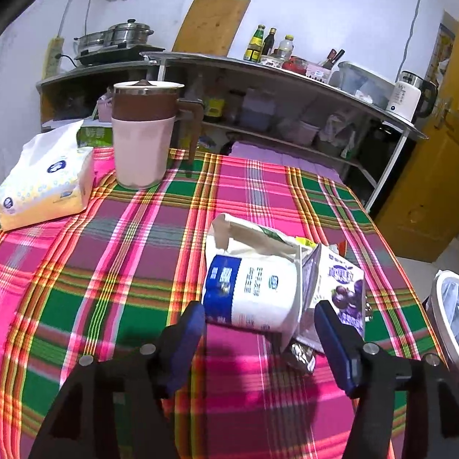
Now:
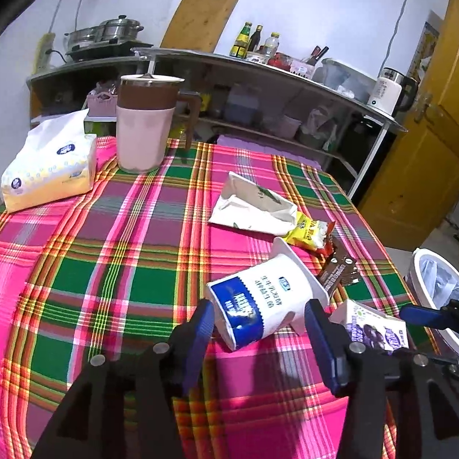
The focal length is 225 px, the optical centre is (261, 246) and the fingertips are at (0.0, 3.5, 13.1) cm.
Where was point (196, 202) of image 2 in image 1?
[197, 225]
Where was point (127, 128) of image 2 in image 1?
[123, 140]
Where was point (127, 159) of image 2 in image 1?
[124, 174]
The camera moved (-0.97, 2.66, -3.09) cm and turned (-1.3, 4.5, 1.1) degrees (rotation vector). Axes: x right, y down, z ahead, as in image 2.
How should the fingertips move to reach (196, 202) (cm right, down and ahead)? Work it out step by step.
In image 1: (197, 225)
Lens distortion: small
Corrected for the turn = (197, 225) rotated by (1.3, -4.5, -1.1) degrees = (177, 221)
Parallax in x = 177 − 196 = -19 px
Pixels from centre = 177 − 261 = -84 px
Depth = (focal length × move right − pixels from centre × move ahead) / parallax = (225 × (-0.97) − (-84) × (-3.09)) / (-19) = (-218.25 − 259.56) / (-19) = -477.81 / (-19) = 25.1 cm
Right of the camera ≈ -7.6 cm
Down from the camera ≈ -5.1 cm
Offset = (right, down, depth) − fingertips = (-7.6, -5.1, 25.1) − (0.0, 3.5, 13.1) = (-7.6, -8.6, 12.0) cm
Is that point where the fingertips would close? no
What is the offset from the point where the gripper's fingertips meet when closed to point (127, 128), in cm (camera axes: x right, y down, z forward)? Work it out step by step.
In image 1: (123, 140)
Lens distortion: significant, but it mostly cancels in the depth
Corrected for the turn = (123, 140) rotated by (1.3, -4.5, -1.1) degrees = (93, 131)
Parallax in x = 93 − 127 = -34 px
Pixels from centre = 93 − 261 = -168 px
Depth = (focal length × move right − pixels from centre × move ahead) / parallax = (225 × (-0.97) − (-168) × (-3.09)) / (-34) = (-218.25 − 519.12) / (-34) = -737.37 / (-34) = 21.7 cm
Right of the camera ≈ -16.8 cm
Down from the camera ≈ -14.8 cm
Offset = (right, down, depth) − fingertips = (-16.8, -14.8, 21.7) − (0.0, 3.5, 13.1) = (-16.8, -18.3, 8.6) cm
Is that point where the fingertips would close? no
